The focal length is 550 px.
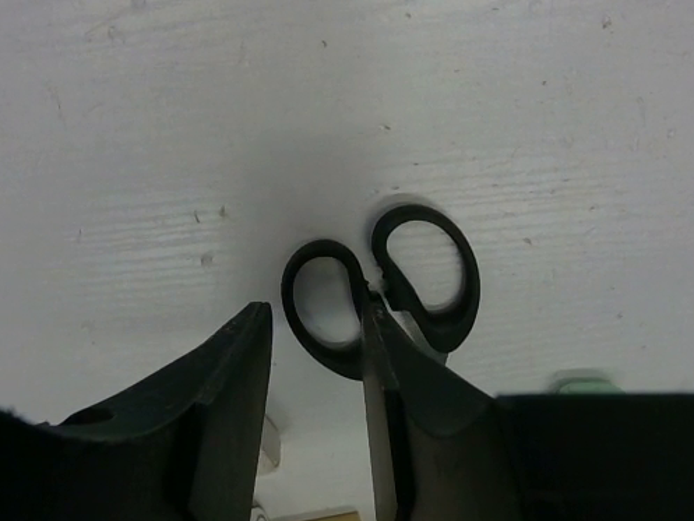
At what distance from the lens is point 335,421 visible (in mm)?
189

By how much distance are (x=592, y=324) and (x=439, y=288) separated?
5.4cm

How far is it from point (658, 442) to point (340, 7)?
13.1 cm

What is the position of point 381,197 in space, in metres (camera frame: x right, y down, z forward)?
(0.010, -0.018, 0.159)

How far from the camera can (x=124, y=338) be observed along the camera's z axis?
17.1cm

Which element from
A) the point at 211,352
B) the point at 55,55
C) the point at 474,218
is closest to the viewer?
the point at 211,352

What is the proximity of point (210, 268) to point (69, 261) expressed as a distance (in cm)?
4.2

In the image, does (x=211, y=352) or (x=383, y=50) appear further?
(x=383, y=50)

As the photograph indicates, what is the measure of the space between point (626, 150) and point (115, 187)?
0.147 m

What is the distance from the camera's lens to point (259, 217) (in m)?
0.159

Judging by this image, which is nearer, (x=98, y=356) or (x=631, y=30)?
(x=631, y=30)

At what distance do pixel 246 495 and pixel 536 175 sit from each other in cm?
11.5

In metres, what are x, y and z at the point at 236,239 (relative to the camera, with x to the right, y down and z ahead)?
(-0.033, -0.006, 0.161)

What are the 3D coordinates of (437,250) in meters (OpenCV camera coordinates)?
(0.027, -0.003, 0.166)

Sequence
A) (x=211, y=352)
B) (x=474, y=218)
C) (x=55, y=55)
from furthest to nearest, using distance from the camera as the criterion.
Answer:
(x=474, y=218) → (x=55, y=55) → (x=211, y=352)

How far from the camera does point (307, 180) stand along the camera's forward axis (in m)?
0.155

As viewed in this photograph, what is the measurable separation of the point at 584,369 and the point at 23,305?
0.602 feet

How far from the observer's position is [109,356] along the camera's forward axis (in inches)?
6.84

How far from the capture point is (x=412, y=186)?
0.518 feet

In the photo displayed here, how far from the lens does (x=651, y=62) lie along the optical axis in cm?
14.8

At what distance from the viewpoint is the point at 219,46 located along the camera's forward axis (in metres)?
0.140

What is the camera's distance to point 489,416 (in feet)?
0.121

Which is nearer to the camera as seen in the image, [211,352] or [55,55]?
[211,352]
